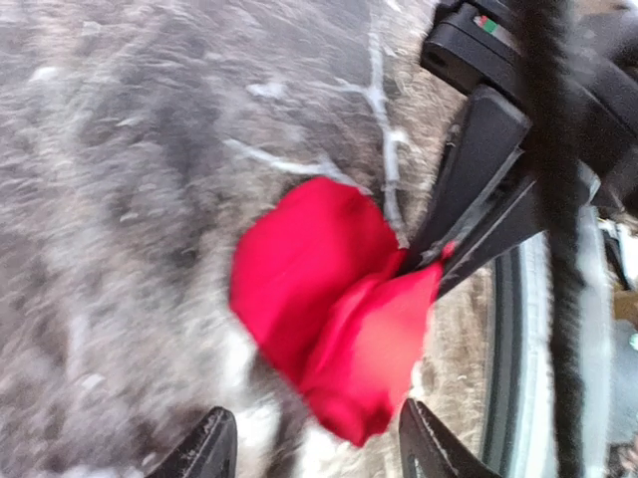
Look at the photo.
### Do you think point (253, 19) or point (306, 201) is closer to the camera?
Point (306, 201)

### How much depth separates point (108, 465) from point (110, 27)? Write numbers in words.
Three centimetres

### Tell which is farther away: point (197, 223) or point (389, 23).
Point (389, 23)

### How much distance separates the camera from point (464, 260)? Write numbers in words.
Eleven centimetres

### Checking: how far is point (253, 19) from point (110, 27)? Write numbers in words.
Seven centimetres

